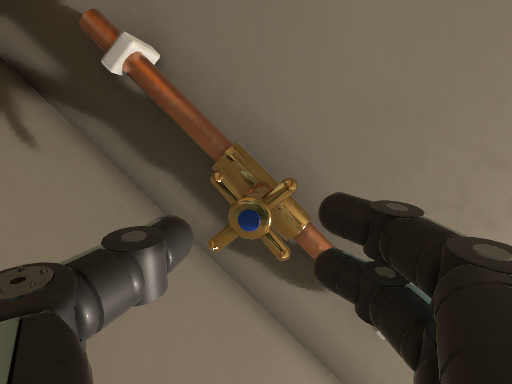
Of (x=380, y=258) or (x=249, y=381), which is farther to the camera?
(x=249, y=381)

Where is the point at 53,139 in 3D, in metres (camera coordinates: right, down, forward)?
(-0.181, -0.047, 0.268)

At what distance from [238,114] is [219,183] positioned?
124 mm

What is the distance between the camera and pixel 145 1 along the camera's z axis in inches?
10.76

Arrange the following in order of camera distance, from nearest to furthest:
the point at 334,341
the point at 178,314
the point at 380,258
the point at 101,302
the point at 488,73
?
1. the point at 101,302
2. the point at 380,258
3. the point at 178,314
4. the point at 488,73
5. the point at 334,341

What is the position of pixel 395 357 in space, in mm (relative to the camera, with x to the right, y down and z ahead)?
(149, 177, 321)

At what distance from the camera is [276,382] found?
25.4 centimetres

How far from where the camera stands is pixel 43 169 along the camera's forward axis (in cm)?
23.2

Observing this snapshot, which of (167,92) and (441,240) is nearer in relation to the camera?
(441,240)

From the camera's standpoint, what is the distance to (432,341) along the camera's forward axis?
0.306 feet

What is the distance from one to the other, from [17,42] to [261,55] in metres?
0.242

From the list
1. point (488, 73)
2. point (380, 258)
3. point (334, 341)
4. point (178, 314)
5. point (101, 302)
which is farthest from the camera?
point (334, 341)

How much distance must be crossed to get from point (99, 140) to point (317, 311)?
0.289 meters

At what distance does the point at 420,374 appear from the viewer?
0.293ft

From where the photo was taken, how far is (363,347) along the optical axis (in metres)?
0.322

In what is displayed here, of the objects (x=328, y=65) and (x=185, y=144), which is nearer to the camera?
(x=328, y=65)

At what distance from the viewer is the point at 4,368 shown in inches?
2.28

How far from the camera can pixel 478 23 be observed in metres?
0.247

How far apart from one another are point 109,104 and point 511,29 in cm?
36.1

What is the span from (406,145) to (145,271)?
0.821 ft

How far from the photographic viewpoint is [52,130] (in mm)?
276

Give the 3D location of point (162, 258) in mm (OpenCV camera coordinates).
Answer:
(-38, 27, 121)

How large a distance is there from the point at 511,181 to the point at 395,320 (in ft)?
0.804
